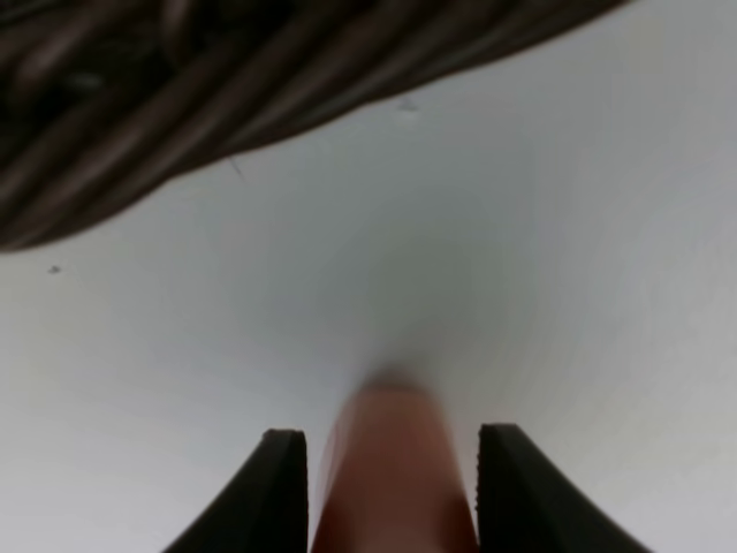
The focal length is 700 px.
Now determine: the spot at (x=578, y=499) or the spot at (x=518, y=60), which is farther from the camera? Tell me briefly.
Answer:
The spot at (x=518, y=60), by depth.
Measure the spot at (x=715, y=531) to the spot at (x=578, y=499), straight line. Measure in cm. Tell me briefly.
Answer:
8.4 cm or so.
What is the direct line distance between the spot at (x=621, y=351) and the spot at (x=518, y=60)? Measure in cm. Tell me briefly.
Answer:
It comes to 6.6 cm.
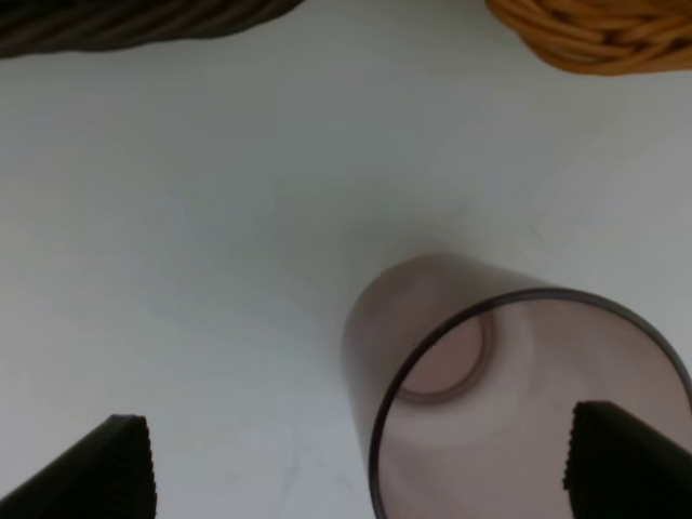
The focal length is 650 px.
Measure the spot at (x=36, y=313) to the spot at (x=88, y=276), straight line. Measure in cm. Tell me briefly.
Answer:
1.9 cm or so.
What is the direct line distance between the spot at (x=519, y=185) and the spot at (x=60, y=178)? Measure in cm. Tell me briefly.
Answer:
It comes to 14.4 cm.
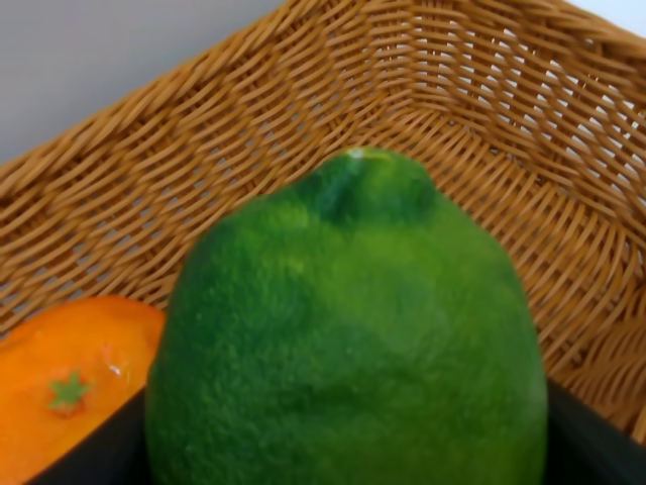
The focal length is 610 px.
Measure the orange at (x=65, y=388) to the spot at (x=462, y=24), straight line. Measure in cm. Tell me briefly.
Answer:
19.2 cm or so.
What is the direct line distance between the green fruit at (x=348, y=334) and the spot at (x=566, y=219)? Measure in cm. Tell me briefly.
Answer:
It comes to 19.8 cm.
